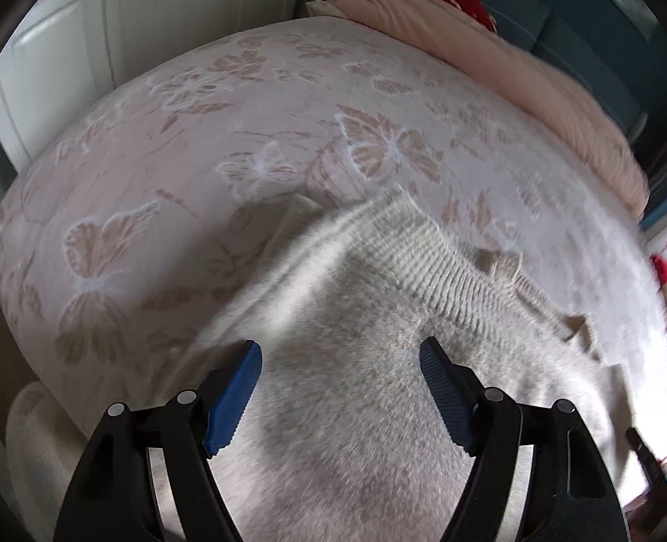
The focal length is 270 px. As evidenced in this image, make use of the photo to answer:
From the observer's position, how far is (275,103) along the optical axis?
25.8 cm

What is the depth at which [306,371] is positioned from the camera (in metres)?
0.121

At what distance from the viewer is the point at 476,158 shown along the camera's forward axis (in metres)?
0.316

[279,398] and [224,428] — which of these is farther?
[279,398]

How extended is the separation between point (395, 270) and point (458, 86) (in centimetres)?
60.1

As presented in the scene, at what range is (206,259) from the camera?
164mm

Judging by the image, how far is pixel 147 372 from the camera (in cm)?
12.3

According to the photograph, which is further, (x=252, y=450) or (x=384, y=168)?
(x=384, y=168)

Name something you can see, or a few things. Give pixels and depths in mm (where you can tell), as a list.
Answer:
- sweater (340, 424): 111 mm
- ribbed band (428, 257)
- bed (252, 138): 223 mm

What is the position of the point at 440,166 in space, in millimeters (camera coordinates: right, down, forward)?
(123, -121, 279)

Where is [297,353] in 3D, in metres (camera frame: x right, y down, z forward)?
(-0.018, 0.040, 0.125)

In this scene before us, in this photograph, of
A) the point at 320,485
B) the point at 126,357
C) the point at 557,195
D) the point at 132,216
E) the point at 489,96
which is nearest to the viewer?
the point at 320,485

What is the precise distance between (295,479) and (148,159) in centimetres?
26.1

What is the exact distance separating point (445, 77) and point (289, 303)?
0.668 meters

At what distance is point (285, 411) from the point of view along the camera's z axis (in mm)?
111

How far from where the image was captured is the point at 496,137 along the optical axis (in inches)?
15.14

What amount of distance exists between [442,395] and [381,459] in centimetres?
5.0

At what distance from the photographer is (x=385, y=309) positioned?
145 mm
